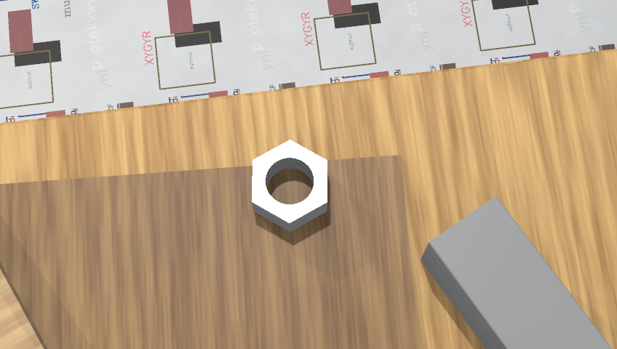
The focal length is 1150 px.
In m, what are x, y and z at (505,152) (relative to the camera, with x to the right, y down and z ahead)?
(0.088, -0.010, 0.516)

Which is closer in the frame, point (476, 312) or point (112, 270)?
point (476, 312)

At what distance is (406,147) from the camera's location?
51.7 cm

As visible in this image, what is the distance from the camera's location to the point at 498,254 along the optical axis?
0.466 meters

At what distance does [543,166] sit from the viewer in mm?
514

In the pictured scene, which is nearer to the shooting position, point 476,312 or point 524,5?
point 476,312

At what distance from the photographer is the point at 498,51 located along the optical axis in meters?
1.207

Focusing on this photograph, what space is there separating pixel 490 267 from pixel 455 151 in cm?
7.1

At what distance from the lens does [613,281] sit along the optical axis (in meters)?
0.500

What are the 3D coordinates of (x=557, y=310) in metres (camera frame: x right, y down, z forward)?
(0.099, 0.054, 0.459)

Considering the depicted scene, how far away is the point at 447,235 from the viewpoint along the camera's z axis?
0.468 meters

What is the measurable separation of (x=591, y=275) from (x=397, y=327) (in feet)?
0.288

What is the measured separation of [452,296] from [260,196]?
9.2cm

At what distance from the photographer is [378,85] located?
0.525 metres

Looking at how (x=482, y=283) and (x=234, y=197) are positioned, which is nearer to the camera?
(x=482, y=283)

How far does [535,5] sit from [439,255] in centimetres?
80.6

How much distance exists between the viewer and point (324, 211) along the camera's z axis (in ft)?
1.650
